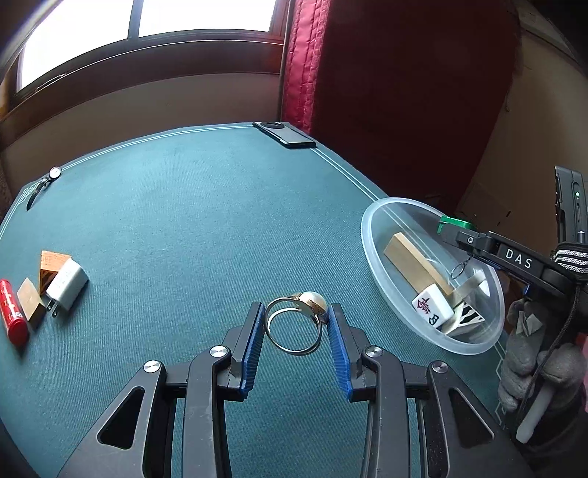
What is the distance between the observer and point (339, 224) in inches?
10.61

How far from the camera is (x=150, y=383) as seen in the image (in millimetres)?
57

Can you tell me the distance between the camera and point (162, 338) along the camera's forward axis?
0.140 m

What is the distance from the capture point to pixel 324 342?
0.167 m

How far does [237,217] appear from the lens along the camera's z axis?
24.3 cm

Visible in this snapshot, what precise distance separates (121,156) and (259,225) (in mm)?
330

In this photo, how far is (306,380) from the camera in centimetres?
14.3

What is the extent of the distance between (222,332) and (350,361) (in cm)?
10.9

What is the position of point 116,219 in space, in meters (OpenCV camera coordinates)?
(-0.211, -0.036, 0.206)

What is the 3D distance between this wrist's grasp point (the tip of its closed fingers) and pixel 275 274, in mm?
74

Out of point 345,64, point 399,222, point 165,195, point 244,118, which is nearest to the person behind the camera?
point 165,195

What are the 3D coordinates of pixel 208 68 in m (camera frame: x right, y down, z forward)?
(-0.242, -0.506, 0.448)

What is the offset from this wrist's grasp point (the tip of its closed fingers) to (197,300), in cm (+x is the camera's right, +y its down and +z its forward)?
(-7.9, 0.7, 3.8)

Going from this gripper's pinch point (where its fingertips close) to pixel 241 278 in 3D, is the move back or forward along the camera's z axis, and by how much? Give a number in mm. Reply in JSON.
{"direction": "forward", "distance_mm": 62}

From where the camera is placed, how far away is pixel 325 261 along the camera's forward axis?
224mm

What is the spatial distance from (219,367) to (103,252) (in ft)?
0.666

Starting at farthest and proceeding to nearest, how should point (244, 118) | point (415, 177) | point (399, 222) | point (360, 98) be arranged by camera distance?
point (415, 177)
point (244, 118)
point (360, 98)
point (399, 222)

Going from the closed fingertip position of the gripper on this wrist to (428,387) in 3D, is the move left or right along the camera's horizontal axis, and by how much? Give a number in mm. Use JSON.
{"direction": "right", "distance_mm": 50}

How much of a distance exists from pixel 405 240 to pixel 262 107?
622mm

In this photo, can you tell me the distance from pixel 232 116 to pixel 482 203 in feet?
6.309

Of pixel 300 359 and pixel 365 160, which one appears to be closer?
pixel 300 359

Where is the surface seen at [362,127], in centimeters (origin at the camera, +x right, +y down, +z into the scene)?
(18.7, -33.5, 53.7)

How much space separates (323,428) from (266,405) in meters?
0.043

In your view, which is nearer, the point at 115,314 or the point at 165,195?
the point at 115,314

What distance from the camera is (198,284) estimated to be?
179 millimetres

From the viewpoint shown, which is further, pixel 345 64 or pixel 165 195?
pixel 345 64

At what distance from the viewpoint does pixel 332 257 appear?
0.229 m
